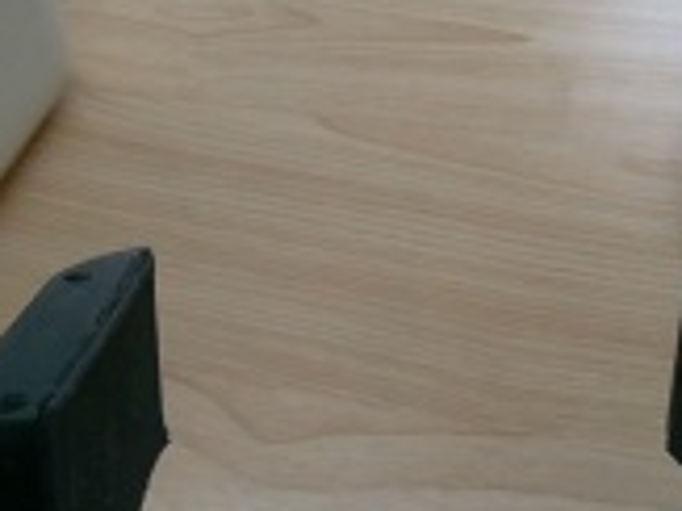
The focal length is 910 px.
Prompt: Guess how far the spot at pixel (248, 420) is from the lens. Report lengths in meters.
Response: around 0.213 m

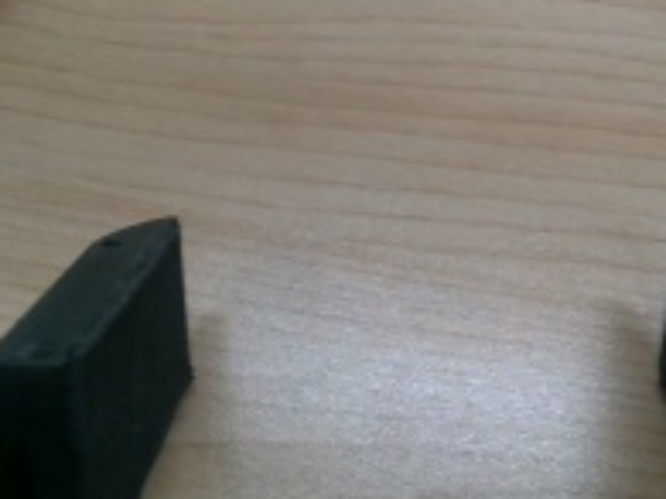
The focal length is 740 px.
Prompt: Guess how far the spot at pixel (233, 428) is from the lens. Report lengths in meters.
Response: around 0.104 m

